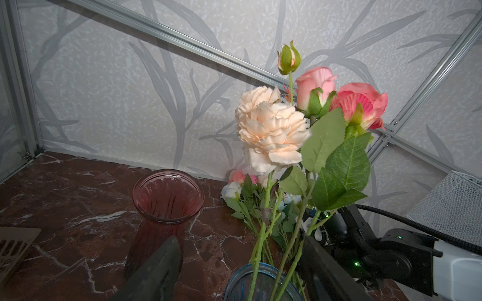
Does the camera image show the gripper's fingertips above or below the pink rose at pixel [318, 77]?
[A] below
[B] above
A
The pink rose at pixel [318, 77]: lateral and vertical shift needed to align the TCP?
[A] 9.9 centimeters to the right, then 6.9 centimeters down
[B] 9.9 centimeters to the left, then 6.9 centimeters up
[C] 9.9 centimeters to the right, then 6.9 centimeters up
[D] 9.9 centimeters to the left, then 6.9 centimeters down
C
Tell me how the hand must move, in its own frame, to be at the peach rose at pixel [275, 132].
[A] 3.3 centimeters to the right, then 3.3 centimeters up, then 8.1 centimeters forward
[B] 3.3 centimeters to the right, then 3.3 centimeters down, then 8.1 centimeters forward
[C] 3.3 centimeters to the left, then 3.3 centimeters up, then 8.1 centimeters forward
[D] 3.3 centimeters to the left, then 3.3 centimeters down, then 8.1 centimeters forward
A
